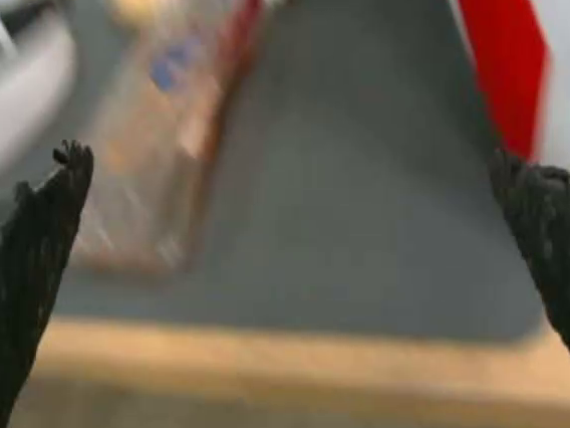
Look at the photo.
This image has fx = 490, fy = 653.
what's the real distance the spot at pixel (501, 351) to the spot at pixel (117, 349)
Tell me briefly. Answer: Roughly 8.3 inches.
What is the depth value of the spot at pixel (117, 349)? Tell me briefly. Answer: The camera is 11.8 inches from the spot at pixel (117, 349).
Please tell me the depth of the spot at pixel (287, 377) as seen from the camera. Tell me briefly. Answer: Its depth is about 9.9 inches.
From the viewpoint of this shot, is the spot at pixel (321, 84) under 20 inches away? Answer: Yes
I need to know: is the spot at pixel (247, 186) nearer the camera than the spot at pixel (501, 351) is? Answer: No
what is distance between the spot at pixel (247, 186) and the spot at pixel (489, 376)
Tell me briefly. Answer: About 6.6 inches apart.
